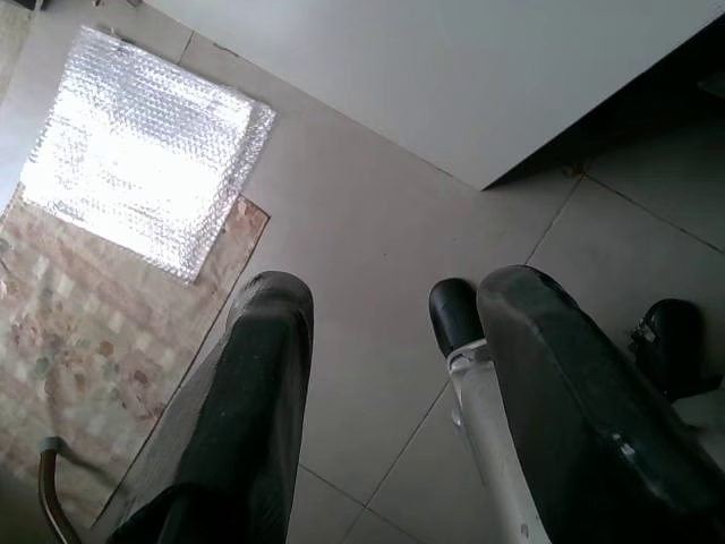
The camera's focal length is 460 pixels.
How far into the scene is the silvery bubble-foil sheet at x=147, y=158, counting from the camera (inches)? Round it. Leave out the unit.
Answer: 27
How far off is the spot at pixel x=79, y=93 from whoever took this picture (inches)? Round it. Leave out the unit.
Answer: 28
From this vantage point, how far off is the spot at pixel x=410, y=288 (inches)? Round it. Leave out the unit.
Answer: 27
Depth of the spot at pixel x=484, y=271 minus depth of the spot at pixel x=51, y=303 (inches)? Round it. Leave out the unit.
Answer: -4
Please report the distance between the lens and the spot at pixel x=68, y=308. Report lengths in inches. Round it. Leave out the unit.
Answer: 30
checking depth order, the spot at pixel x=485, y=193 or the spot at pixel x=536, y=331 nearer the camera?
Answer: spot at pixel x=536, y=331
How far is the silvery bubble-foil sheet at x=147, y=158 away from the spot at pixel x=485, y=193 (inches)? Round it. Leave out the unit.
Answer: 20
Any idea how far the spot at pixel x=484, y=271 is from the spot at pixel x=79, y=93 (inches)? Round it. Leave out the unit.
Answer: 26
